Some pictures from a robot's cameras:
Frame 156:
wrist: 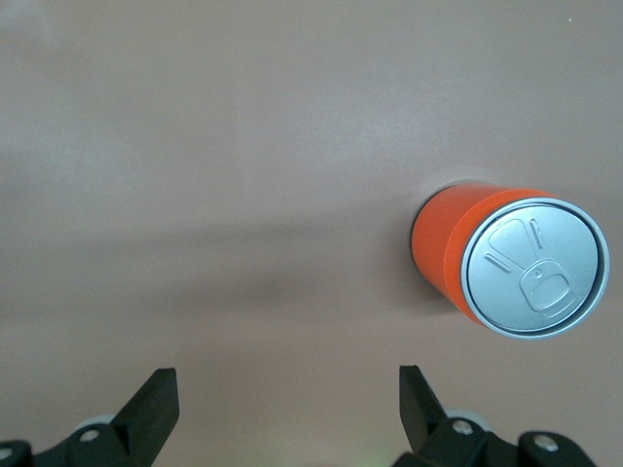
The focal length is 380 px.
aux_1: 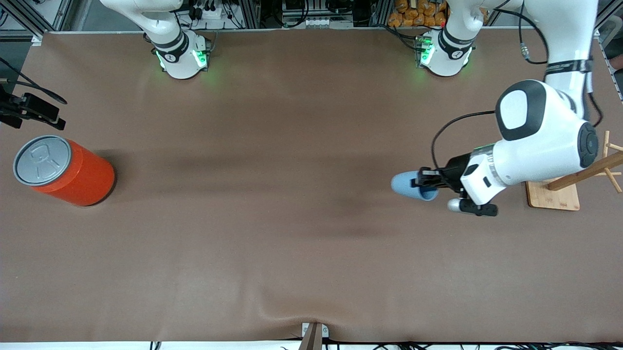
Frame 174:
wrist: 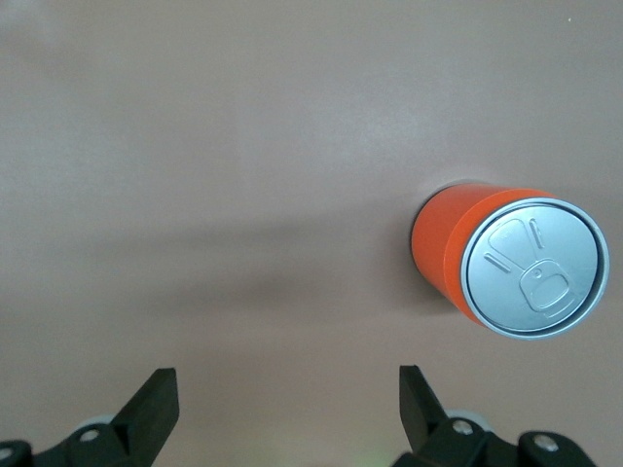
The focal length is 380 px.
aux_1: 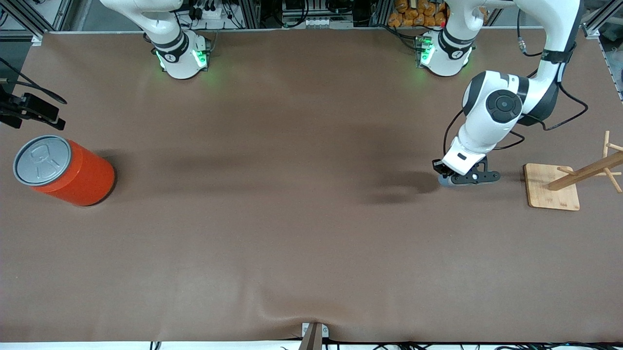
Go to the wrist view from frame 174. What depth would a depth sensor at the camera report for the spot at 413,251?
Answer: Somewhere near 596 mm.
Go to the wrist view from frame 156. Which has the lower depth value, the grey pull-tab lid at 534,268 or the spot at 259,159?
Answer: Should be the grey pull-tab lid at 534,268.
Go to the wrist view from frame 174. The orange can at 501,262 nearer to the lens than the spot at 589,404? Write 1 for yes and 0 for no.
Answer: 1
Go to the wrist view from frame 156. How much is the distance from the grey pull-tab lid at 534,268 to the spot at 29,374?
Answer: It comes to 831 mm.
